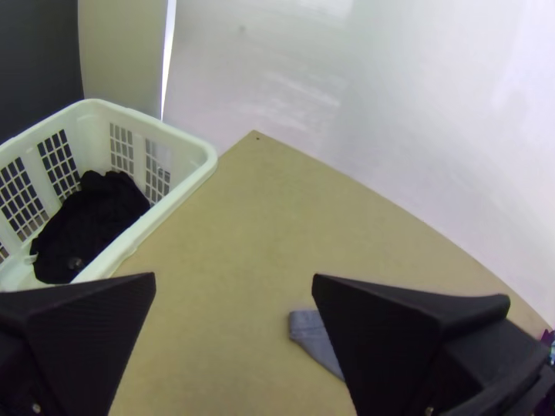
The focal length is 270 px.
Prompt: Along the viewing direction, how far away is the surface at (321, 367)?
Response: Roughly 0.255 m

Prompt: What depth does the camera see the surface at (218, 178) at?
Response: Roughly 0.412 m

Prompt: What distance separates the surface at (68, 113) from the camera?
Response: Roughly 0.437 m

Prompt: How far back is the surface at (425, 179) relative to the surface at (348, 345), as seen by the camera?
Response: Roughly 0.486 m

